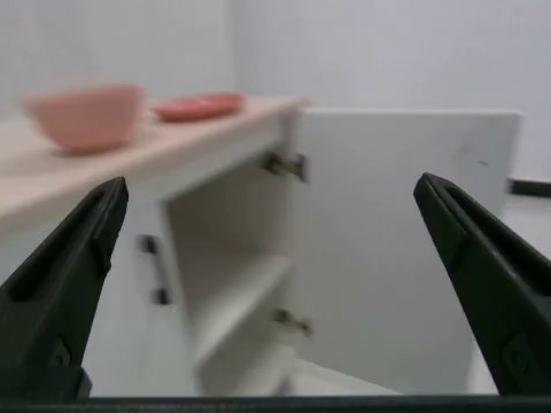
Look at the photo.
How much distance lies between the spot at pixel column 528, row 185 and the bowl located at column 85, row 115, point to point (inches)? Return JSON.
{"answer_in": 82.0}
How much distance lies between the spot at pixel column 350, row 155 and the spot at pixel column 139, row 216, point to point (inches)? Return JSON.
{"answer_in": 17.8}
How much distance lies between the spot at pixel column 293, row 240 and the spot at pixel column 207, row 223, point to point (inches)? Return JSON.
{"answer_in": 9.0}
How much distance lies between the spot at pixel column 452, row 228 and the spot at pixel column 146, row 281, point to point (inches)? Return JSON.
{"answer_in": 18.2}
Estimate the camera's range to the bowl located at column 85, row 115. Give it in inches. Return JSON.
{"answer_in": 17.2}
Is the spot at pixel column 146, row 281 nearer to the camera than the spot at pixel column 207, row 223, or the other way round? Return JSON.
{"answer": "spot at pixel column 146, row 281"}
the depth at the spot at pixel column 293, row 240 (inches)? Return JSON.
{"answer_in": 34.2}
